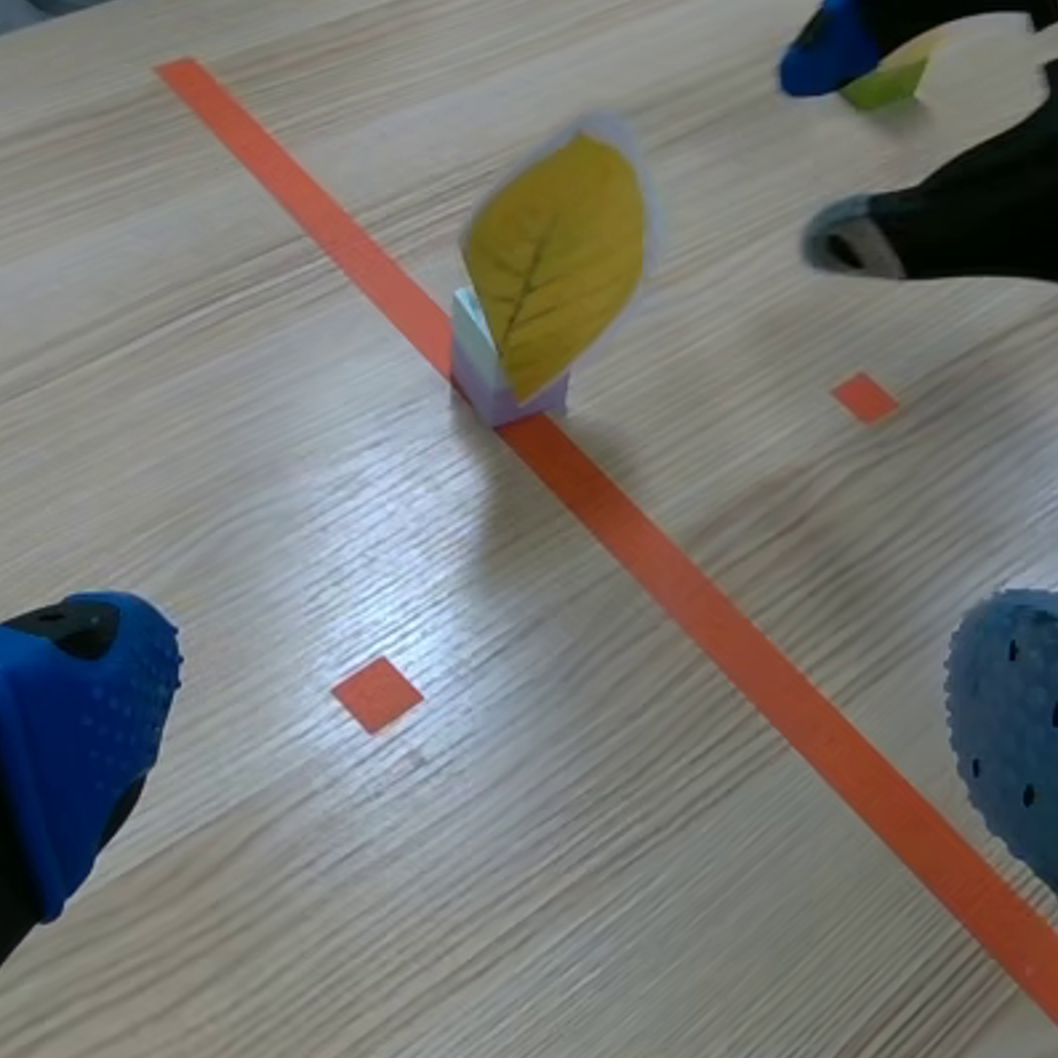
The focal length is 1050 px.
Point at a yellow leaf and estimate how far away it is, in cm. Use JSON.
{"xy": [558, 243], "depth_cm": 30.8}
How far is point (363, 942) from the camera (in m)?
0.279
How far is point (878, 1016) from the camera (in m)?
0.276
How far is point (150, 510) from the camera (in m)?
0.346
